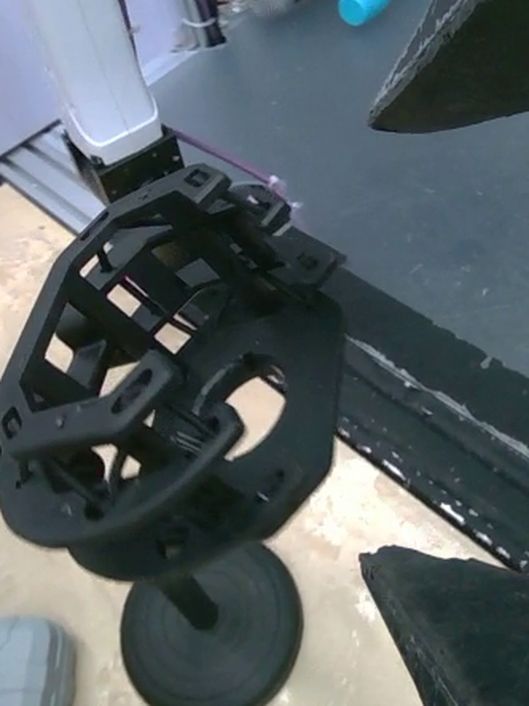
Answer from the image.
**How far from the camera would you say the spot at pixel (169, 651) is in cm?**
40.6cm

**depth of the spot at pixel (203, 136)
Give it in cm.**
69.8cm

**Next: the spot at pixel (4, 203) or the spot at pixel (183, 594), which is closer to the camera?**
the spot at pixel (183, 594)

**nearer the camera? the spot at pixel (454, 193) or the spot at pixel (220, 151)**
the spot at pixel (454, 193)

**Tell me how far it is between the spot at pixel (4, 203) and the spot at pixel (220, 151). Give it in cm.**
23.7cm

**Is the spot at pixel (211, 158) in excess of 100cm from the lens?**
nope

